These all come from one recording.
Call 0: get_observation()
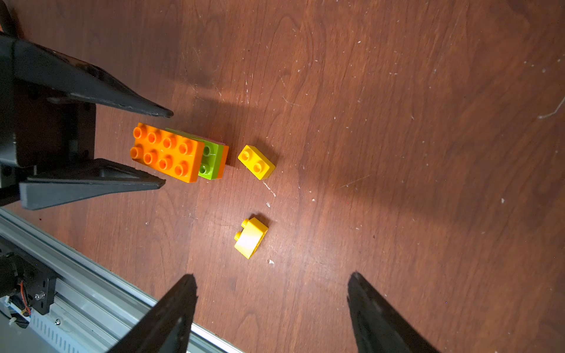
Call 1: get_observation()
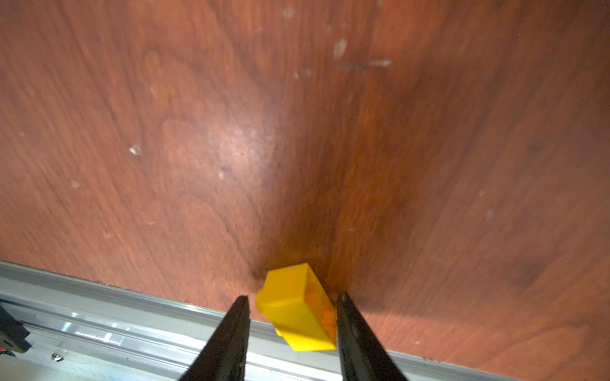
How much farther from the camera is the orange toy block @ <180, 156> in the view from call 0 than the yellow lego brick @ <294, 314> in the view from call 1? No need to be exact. 82 millimeters
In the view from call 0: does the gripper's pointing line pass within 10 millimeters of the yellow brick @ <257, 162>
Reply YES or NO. NO
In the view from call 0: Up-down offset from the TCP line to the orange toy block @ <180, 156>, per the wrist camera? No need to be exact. up by 27 millimeters
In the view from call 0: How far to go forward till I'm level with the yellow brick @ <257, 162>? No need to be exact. ~105 millimeters
